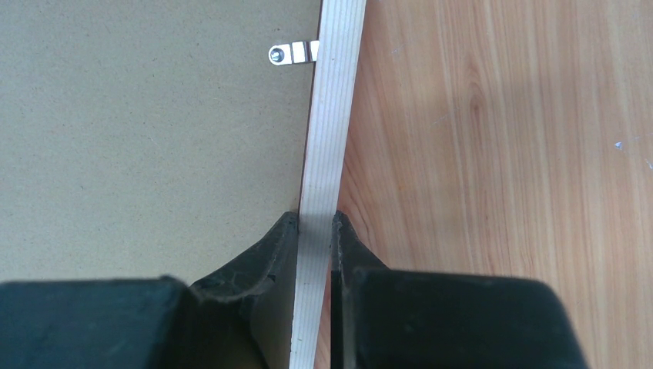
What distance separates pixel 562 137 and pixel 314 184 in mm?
111

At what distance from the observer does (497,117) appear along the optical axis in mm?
143

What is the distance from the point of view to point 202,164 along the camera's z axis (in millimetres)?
154

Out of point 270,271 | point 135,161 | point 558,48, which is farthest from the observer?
point 135,161

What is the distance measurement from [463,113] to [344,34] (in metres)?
0.063

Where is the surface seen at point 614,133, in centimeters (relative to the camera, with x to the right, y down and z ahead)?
(12.7, -2.2, 14.3)

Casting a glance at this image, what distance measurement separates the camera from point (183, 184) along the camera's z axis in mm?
157

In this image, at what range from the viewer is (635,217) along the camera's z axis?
0.153 meters

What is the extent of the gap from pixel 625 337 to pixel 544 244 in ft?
0.240

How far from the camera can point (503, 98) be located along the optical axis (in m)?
0.141

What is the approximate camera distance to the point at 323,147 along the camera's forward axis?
0.427 feet

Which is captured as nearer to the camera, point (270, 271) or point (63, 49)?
point (270, 271)

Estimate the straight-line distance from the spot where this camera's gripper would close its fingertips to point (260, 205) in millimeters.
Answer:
27

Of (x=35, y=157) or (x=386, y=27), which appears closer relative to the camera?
(x=386, y=27)

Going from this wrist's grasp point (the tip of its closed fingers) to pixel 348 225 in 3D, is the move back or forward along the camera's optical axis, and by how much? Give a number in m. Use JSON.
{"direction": "back", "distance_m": 0.023}

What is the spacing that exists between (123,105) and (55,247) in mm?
87

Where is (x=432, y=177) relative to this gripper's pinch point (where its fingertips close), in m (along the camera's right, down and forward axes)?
(0.056, -0.020, 0.002)

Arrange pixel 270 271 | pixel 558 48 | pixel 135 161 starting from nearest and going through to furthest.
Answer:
pixel 270 271, pixel 558 48, pixel 135 161

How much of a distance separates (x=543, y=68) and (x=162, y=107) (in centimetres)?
16.5

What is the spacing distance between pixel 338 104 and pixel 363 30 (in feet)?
0.119

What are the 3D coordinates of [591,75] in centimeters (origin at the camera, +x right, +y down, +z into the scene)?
(11.2, -4.5, 13.6)

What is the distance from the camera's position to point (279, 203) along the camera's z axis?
0.157m

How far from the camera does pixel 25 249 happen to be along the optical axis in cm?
17.0

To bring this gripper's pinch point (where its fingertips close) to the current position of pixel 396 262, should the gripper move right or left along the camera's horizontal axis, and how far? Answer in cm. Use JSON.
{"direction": "right", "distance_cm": 4.3}

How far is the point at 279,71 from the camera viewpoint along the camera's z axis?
14.1 centimetres

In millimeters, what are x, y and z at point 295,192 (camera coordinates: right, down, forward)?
(-13, 5, 155)

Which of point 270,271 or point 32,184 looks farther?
point 32,184
